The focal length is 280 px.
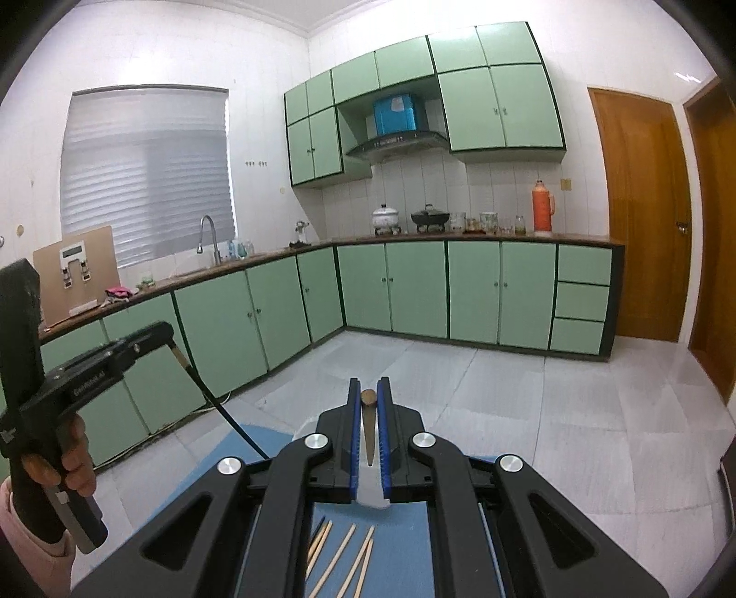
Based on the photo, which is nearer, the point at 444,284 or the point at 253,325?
the point at 253,325

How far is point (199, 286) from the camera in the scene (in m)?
1.355

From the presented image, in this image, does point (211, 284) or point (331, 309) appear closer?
point (211, 284)

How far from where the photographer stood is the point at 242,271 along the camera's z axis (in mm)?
1571

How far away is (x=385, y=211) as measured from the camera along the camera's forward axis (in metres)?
2.181

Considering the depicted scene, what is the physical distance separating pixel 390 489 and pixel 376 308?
7.253 ft

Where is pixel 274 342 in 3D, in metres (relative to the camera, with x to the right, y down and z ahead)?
(-0.631, 0.195, 1.822)

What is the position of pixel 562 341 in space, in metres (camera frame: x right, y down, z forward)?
(1.264, 0.182, 1.517)

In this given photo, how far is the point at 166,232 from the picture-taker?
154.9 cm

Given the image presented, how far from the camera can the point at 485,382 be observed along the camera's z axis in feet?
4.885

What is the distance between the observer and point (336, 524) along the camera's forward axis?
13.41 inches

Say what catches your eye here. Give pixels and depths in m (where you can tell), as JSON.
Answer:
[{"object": "window blind", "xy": [147, 180]}, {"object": "floor tiles", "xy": [574, 414], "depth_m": 1.063}]

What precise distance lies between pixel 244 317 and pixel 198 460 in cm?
89.1

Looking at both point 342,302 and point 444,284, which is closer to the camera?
point 444,284

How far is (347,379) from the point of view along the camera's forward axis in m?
1.708

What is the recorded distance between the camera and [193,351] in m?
1.348

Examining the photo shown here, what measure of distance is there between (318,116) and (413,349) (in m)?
2.150

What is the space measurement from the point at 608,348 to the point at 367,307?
186.4cm
